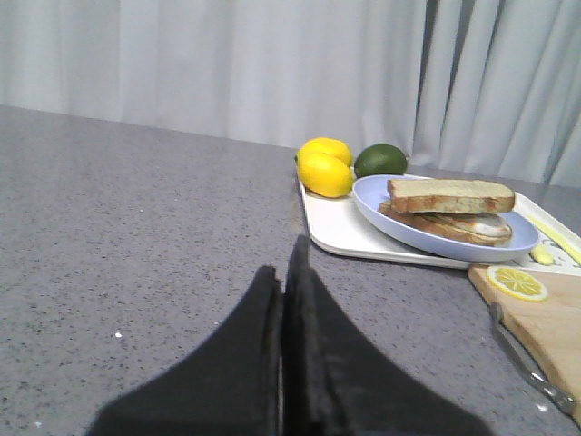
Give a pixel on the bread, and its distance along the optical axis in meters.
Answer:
[452, 194], 0.505 meters

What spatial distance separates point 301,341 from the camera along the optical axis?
91mm

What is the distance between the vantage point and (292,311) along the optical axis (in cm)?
10.8

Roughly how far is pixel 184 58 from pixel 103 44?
12.7cm

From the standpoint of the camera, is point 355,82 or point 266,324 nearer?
point 266,324

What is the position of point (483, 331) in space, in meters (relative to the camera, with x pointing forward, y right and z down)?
(0.399, 0.171, 0.119)

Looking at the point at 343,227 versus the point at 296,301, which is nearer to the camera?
the point at 296,301

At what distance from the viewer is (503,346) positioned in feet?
1.25

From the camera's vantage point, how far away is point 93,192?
52.4cm

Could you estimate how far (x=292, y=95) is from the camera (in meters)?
0.78

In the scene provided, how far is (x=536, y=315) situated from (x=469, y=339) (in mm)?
76

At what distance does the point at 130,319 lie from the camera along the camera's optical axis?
341mm

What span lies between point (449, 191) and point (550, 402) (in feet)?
0.82

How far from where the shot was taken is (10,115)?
0.72 metres

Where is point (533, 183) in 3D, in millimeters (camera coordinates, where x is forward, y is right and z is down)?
(854, 461, -27)

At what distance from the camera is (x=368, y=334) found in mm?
369

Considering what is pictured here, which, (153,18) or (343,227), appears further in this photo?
(153,18)

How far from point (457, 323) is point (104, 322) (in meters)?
0.30
